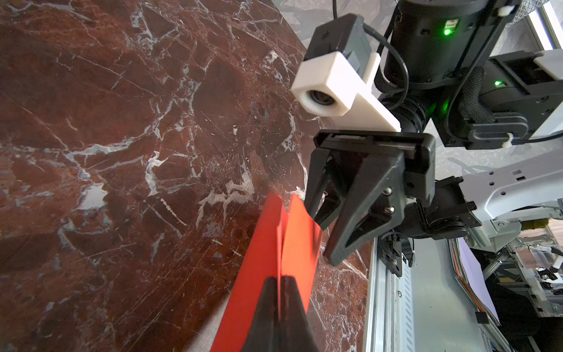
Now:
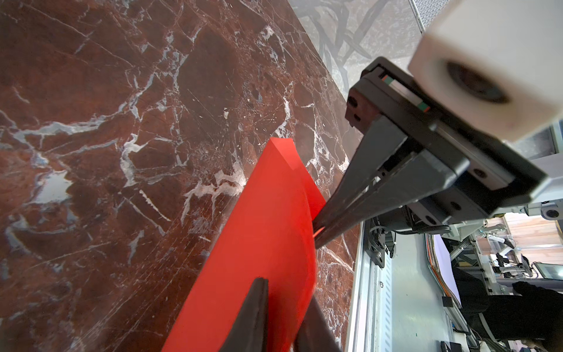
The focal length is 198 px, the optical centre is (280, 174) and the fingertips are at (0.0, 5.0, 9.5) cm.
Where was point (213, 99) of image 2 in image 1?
[223, 118]
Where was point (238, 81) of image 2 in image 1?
[246, 102]
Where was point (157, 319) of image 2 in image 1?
[175, 312]
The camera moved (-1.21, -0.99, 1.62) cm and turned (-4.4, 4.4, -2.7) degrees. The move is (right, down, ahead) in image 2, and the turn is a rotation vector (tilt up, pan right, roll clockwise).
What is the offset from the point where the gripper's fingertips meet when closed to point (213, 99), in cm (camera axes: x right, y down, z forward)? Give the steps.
Match in image 1: (223, 118)
Lens distortion: small
Corrected for the turn = (223, 118) rotated by (4.4, -4.4, 2.7) degrees = (208, 96)
Disparity in x = 208 - 213 = -5 px, too small to triangulate
Depth by eye: about 23.2 cm
Right of the camera: about -7.8 cm
Down from the camera: about -8.3 cm
Offset = (right, down, depth) - fingertips = (-7.8, -8.3, 23.2) - (0.0, 5.0, 9.5) = (-7.8, -13.3, 13.7) cm
Between the fingers? no
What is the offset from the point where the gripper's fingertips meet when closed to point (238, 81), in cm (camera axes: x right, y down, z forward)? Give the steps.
Match in image 1: (246, 102)
Lens distortion: small
Corrected for the turn = (246, 102) rotated by (4.4, -4.4, 2.7) degrees = (233, 81)
Disparity in x = 233 - 238 = -5 px, too small to triangulate
Depth by eye: about 27.2 cm
Right of the camera: about -5.7 cm
Down from the camera: about -12.0 cm
Offset = (right, down, depth) - fingertips = (-5.7, -12.0, 27.2) - (0.0, 5.0, 9.5) = (-5.7, -17.0, 17.7) cm
Between the fingers? no
